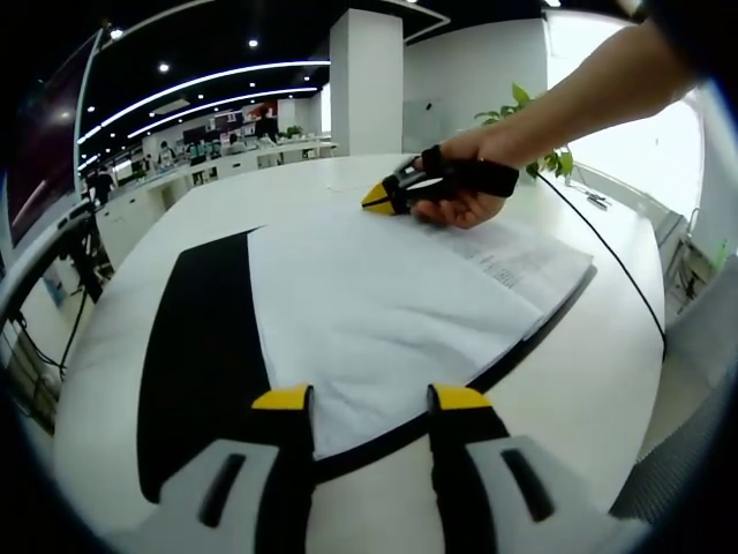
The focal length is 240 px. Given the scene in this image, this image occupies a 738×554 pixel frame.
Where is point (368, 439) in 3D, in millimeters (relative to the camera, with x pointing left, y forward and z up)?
(2, 98, -78)

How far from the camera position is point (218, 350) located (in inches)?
5.56

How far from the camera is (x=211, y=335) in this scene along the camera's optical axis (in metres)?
0.152

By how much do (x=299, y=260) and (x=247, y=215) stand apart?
0.702 feet

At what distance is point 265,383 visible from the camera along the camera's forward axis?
124mm

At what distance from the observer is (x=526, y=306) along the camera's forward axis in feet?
0.534

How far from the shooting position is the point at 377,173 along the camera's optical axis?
24.15 inches

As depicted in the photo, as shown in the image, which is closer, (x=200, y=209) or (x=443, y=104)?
(x=200, y=209)

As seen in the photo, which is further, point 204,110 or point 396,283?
point 204,110

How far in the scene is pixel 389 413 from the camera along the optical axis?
109mm

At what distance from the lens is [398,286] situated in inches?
7.59

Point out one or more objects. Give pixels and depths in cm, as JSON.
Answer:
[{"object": "blank page", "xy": [381, 301], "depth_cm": 18.0}]

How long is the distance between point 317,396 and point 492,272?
176 mm

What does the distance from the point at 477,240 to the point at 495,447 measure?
0.235m

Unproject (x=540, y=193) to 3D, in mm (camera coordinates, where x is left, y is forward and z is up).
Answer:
(-509, 573, 251)

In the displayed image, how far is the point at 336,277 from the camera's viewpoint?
0.208 meters

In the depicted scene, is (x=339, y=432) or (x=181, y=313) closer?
(x=339, y=432)

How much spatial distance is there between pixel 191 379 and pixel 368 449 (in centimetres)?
12.2
